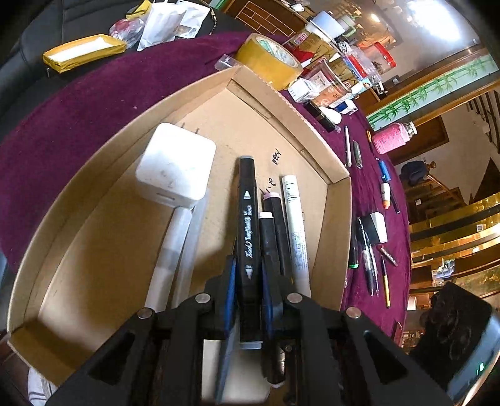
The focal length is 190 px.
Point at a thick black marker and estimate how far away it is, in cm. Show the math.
Location: (247, 239)
Opposite edges: (236, 249), (259, 248)
Apparent size = √((259 - 236)² + (249 - 248)²) = 23 px
Physical size ≈ 1.5 cm
Depth = focal length · physical size / apparent size = 190 · 1.5 / 23 = 12.4 cm
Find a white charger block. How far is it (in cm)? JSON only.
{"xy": [172, 172], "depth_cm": 10.8}
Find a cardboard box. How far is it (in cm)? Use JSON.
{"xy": [122, 224], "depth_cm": 10.2}
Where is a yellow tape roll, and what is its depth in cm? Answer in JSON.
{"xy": [261, 54], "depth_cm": 20.8}
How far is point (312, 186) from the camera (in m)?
0.234
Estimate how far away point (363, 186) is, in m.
0.358
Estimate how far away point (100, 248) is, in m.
0.090
